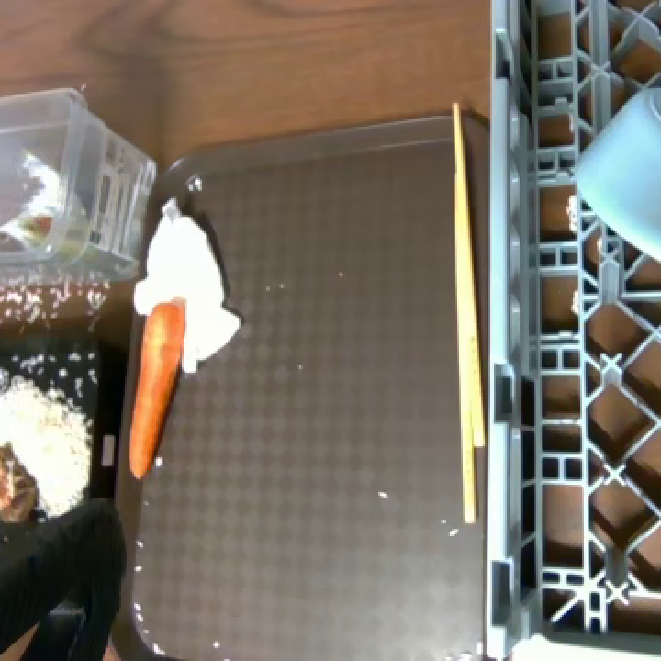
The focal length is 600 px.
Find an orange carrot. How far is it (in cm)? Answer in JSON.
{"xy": [168, 318], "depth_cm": 45.8}
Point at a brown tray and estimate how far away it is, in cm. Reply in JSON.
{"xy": [305, 551], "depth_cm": 41.5}
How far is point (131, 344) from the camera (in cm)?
47.8
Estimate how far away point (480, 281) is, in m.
0.408
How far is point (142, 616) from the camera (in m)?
0.445
